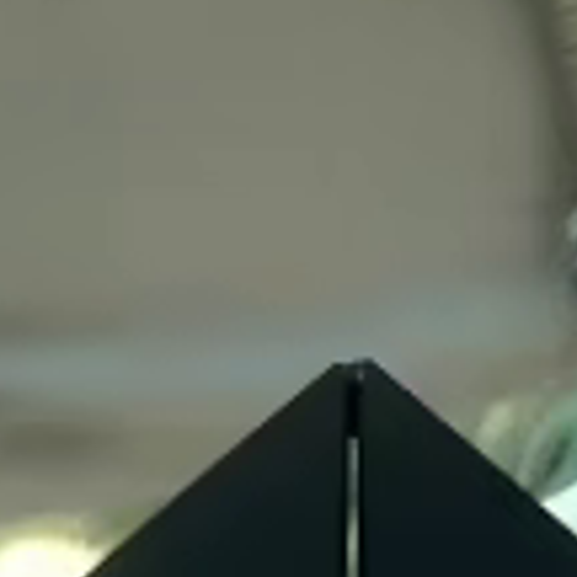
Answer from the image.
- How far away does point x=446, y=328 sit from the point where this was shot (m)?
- 0.317 m
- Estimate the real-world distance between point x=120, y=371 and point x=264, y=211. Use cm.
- 5.2 cm
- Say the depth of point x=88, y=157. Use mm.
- 307 mm
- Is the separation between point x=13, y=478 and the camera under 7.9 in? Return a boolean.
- False
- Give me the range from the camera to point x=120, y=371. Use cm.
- 31.2 cm
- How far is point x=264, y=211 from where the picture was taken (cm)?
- 31.1 cm
